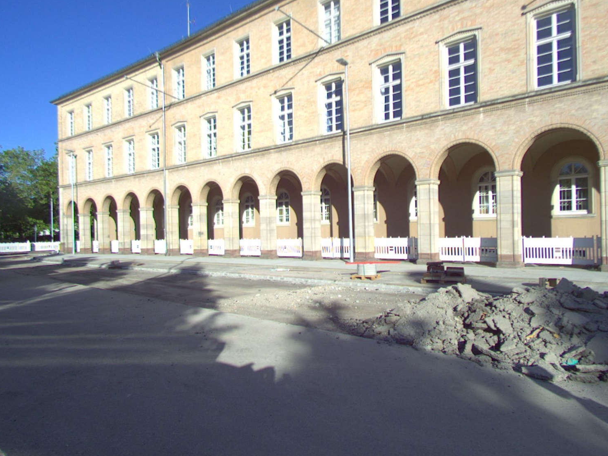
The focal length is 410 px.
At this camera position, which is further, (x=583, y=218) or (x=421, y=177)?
(x=421, y=177)

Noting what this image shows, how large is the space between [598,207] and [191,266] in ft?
59.2

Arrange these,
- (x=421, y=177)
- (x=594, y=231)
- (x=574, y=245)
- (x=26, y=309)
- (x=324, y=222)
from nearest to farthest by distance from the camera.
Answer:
(x=26, y=309) < (x=574, y=245) < (x=594, y=231) < (x=421, y=177) < (x=324, y=222)

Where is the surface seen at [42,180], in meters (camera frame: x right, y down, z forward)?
(-32.40, -5.71, 50.57)

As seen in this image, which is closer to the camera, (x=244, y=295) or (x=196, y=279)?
(x=244, y=295)

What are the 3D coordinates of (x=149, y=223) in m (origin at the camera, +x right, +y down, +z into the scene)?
(-11.36, -0.30, 30.05)

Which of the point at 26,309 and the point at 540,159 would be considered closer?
the point at 26,309

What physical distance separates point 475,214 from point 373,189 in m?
4.65

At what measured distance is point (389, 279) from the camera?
43.8ft

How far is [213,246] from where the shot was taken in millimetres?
26610

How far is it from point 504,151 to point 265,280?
9864 mm

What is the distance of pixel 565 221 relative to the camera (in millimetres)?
16179

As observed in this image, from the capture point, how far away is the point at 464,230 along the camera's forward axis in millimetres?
18689

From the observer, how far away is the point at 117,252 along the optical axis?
111 ft

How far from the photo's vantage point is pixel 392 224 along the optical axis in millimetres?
21039

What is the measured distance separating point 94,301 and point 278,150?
44.9 ft

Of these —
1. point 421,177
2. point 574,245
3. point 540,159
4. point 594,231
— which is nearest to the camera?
point 574,245

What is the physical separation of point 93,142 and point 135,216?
6.79m

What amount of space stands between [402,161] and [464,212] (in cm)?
387

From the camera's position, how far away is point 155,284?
1480 centimetres

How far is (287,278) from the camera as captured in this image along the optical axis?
1531cm

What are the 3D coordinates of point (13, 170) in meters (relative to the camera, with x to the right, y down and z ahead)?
(-35.89, -6.91, 50.41)

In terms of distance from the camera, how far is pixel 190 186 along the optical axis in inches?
1043
